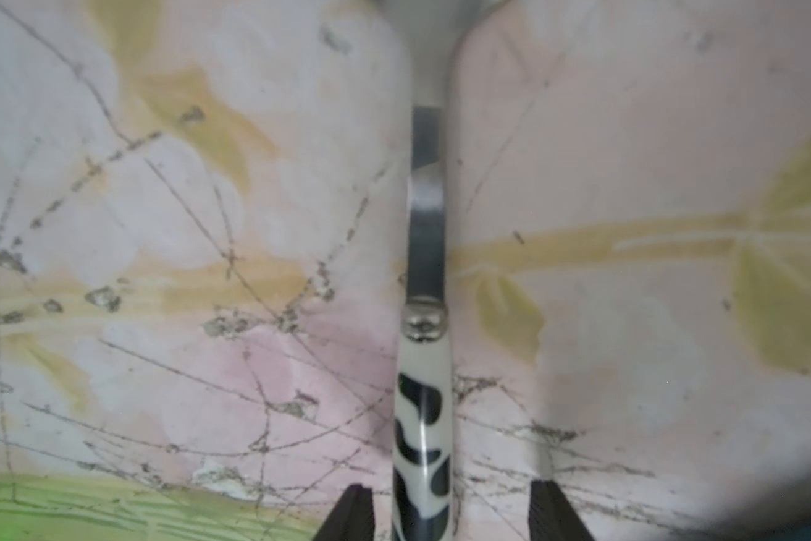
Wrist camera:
Question: I want to know the distance between the gripper fingertips and the cow-patterned spoon seen at (423,425). A rough figure will do.
Answer: 3 cm

